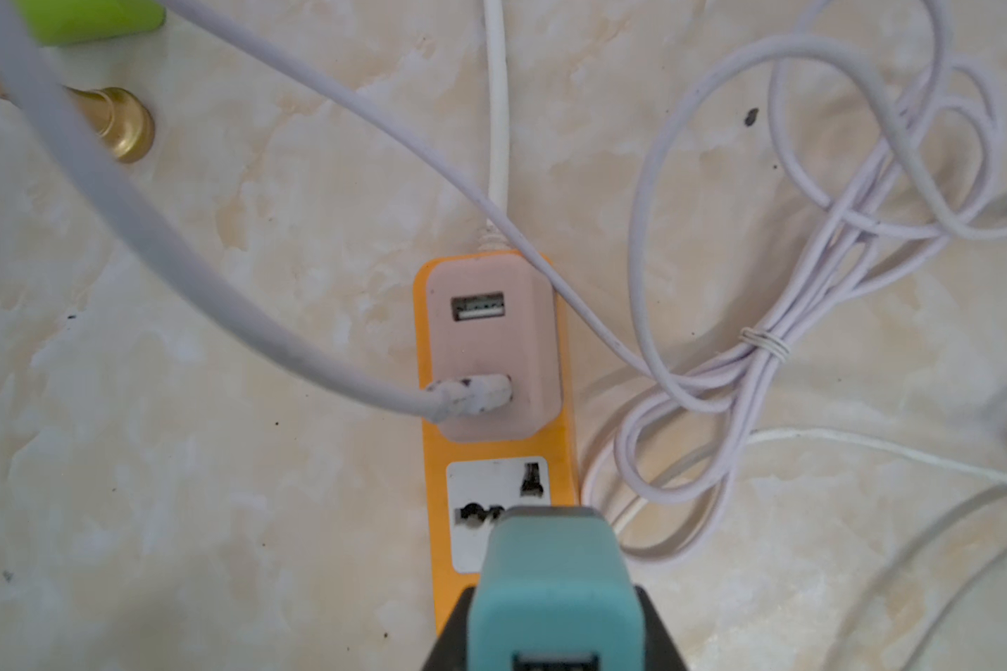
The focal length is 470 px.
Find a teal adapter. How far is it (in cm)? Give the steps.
Position in the image: (556, 613)
Edges: (467, 649), (644, 649)
Size in pixels = 644 − 467 = 177 px
Physical size ≈ 2.5 cm
Depth = focal length × physical size / size in pixels = 470 × 2.5 / 177 = 6.6 cm
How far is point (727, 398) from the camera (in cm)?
15.6
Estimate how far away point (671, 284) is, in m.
0.18
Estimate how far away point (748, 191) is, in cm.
17.6
